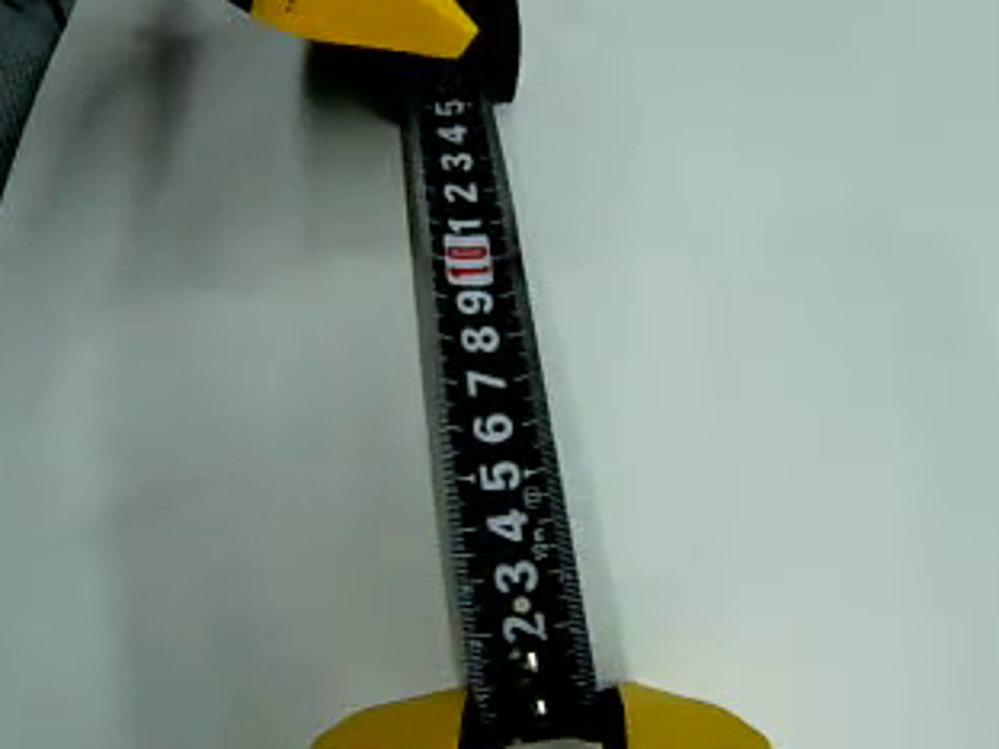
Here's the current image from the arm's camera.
Q1. How wide is the black tape measure at [529, 676], so I know how far to open the claw?
a: 2 cm
b: 4 cm
A1. a

Q2. What's the depth of the black tape measure at [529, 676] in this frame?
a: 21 cm
b: 10 cm
A2. b

